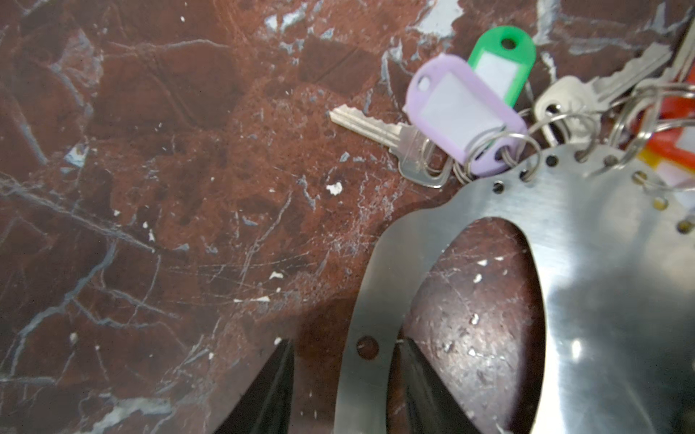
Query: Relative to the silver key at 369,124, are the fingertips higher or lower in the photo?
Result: lower
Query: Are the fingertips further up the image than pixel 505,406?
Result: yes
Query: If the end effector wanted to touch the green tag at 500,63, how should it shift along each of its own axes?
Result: right 57 mm, up 94 mm, forward 41 mm
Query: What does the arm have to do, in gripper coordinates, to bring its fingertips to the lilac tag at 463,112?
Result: right 40 mm, up 80 mm, forward 26 mm
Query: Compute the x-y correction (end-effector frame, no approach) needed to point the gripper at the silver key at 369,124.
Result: right 11 mm, up 74 mm
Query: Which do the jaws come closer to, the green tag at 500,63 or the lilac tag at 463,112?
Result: the lilac tag
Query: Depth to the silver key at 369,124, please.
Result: 100 mm
